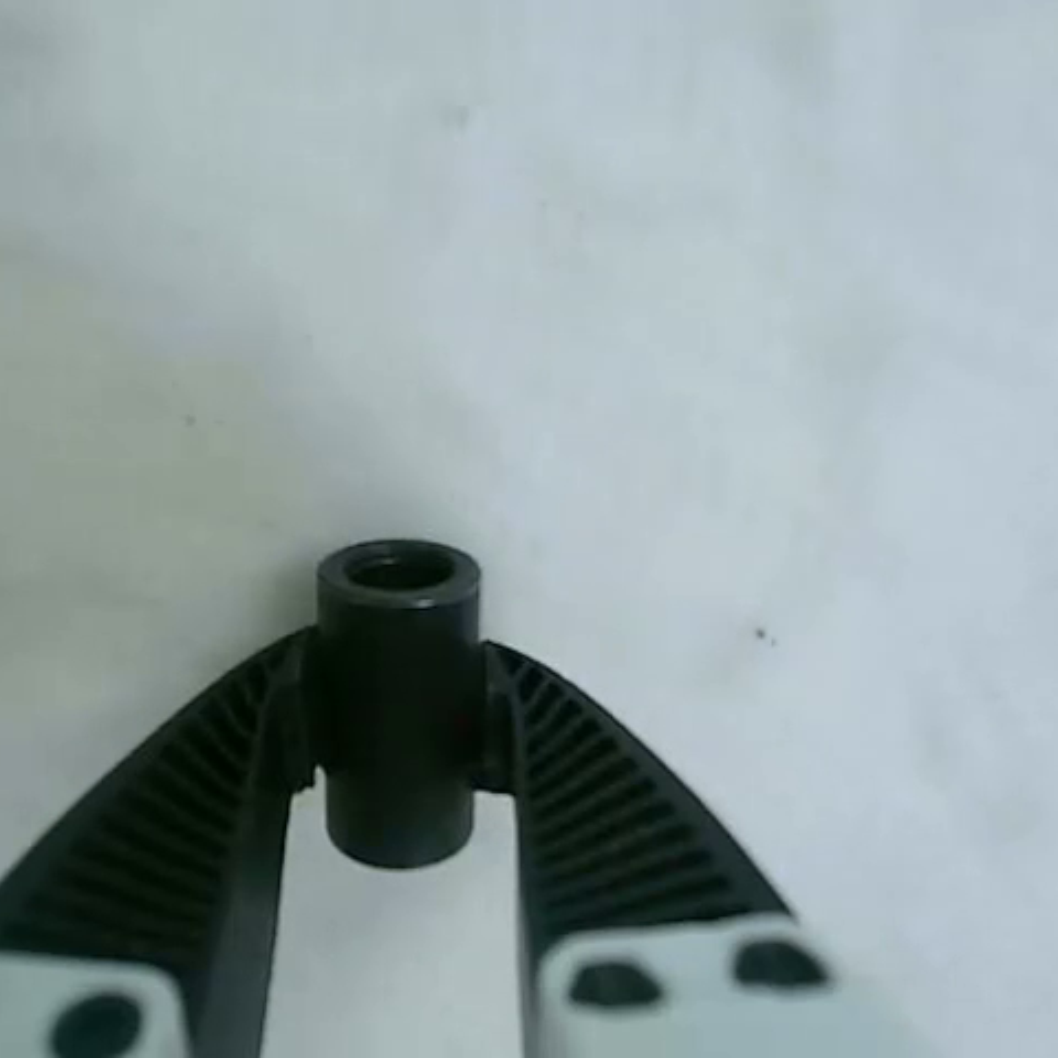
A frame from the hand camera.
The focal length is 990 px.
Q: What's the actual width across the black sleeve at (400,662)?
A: My estimate is 25 mm.
